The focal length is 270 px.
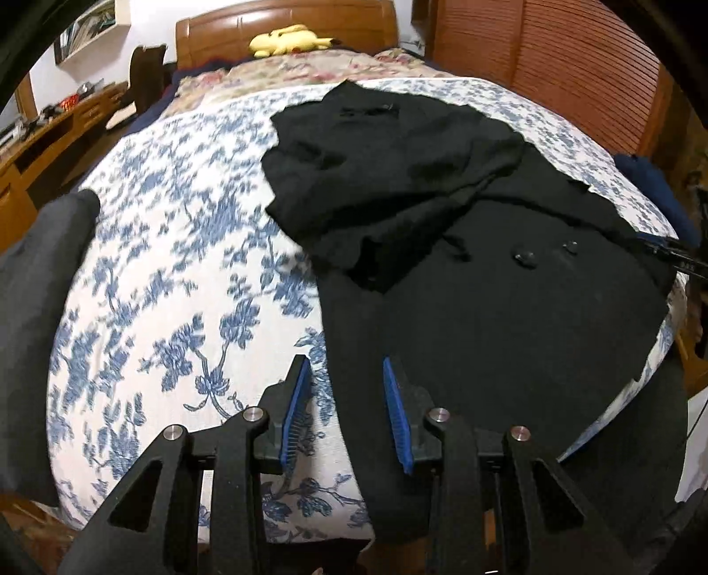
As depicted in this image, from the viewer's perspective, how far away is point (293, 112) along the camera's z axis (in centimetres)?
37.9

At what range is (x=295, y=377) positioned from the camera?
103 millimetres

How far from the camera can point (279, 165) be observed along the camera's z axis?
0.833 ft

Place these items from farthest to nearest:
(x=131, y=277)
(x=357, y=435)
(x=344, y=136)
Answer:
(x=344, y=136) → (x=131, y=277) → (x=357, y=435)

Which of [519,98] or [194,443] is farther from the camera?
[519,98]

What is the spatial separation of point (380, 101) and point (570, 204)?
0.363m

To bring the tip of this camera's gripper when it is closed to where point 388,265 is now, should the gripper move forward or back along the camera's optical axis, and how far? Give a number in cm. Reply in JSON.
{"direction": "forward", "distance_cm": 3.0}

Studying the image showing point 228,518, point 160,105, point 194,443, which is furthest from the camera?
point 160,105

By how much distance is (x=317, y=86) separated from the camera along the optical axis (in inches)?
22.28

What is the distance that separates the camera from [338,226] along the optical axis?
167 millimetres

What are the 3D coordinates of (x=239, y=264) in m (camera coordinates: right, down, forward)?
(-0.076, -0.024, 0.182)

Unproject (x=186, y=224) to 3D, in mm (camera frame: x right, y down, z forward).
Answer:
(-152, -71, 219)

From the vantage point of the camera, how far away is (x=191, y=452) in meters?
0.064

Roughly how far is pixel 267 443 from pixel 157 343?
4.36 inches

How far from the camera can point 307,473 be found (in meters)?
0.095

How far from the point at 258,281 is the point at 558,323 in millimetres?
202

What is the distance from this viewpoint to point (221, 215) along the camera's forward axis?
22.2cm

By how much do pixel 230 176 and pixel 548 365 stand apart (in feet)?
1.090

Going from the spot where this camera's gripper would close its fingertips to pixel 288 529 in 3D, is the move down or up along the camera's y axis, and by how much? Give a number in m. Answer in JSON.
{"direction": "down", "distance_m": 0.058}

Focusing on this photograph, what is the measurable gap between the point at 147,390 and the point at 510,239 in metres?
0.272

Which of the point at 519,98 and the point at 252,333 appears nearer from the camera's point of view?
the point at 252,333

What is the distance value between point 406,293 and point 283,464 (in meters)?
0.116

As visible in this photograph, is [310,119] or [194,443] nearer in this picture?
[194,443]

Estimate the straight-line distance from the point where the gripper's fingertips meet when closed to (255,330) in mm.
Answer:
54

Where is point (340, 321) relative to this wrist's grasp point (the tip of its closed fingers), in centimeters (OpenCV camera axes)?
(-0.3, -2.3, 1.1)

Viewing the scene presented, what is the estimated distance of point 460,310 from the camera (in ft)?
0.484

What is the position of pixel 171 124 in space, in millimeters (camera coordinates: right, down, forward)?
(-427, -427, 461)
